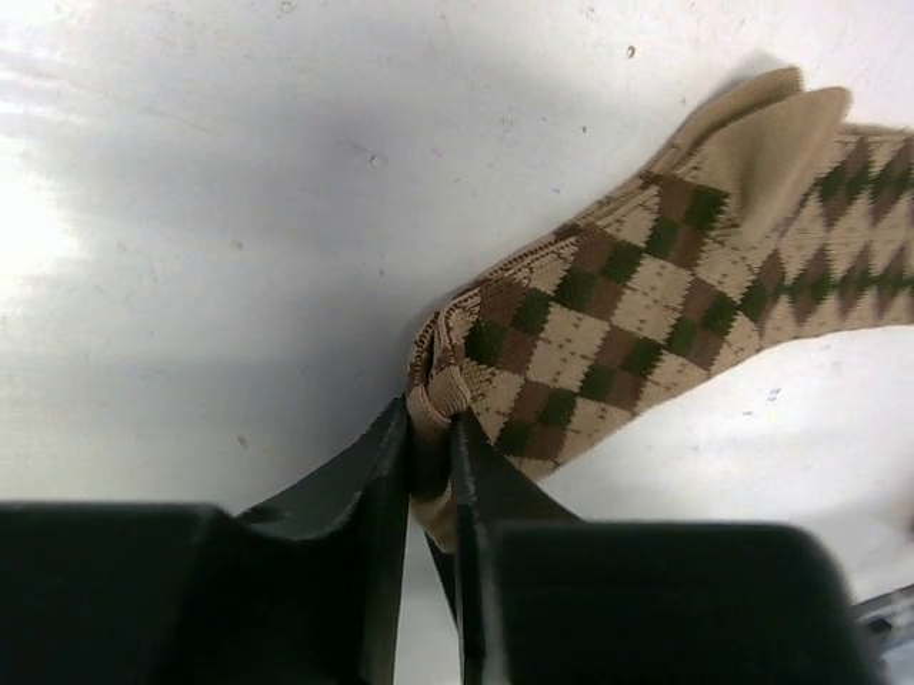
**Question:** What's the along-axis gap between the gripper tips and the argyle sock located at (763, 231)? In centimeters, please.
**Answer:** approximately 6.2 centimeters

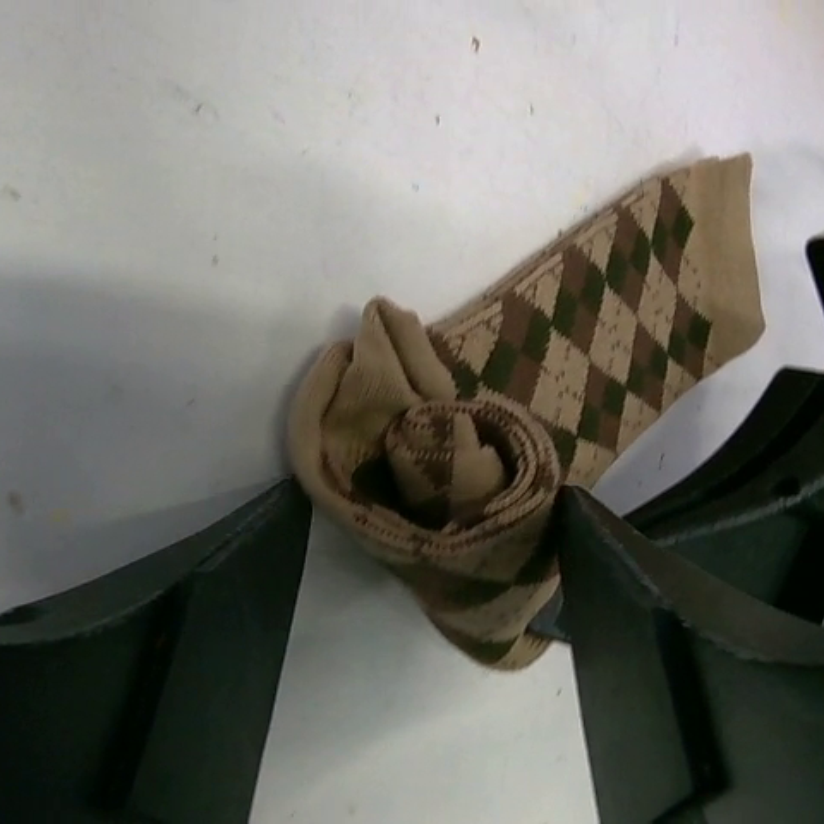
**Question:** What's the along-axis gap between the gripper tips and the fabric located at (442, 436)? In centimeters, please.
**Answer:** approximately 0.8 centimeters

